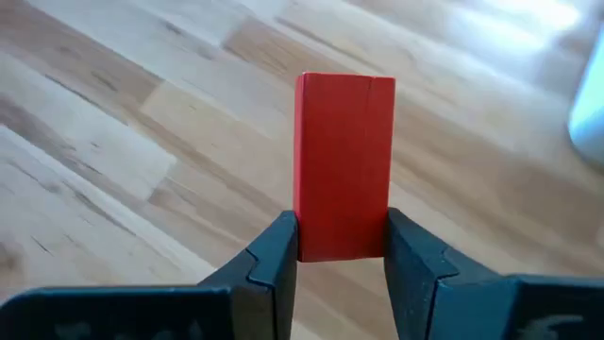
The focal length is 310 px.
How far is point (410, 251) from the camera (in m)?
0.075
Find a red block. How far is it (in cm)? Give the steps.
Location: (344, 102)
Endpoints: (340, 259), (345, 75)
Apparent size = √((345 - 340)² + (259 - 75)²) = 184 px
Physical size ≈ 5.8 cm
Depth = focal length · physical size / apparent size = 310 · 5.8 / 184 = 9.8 cm
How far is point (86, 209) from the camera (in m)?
0.199
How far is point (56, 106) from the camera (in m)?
0.224
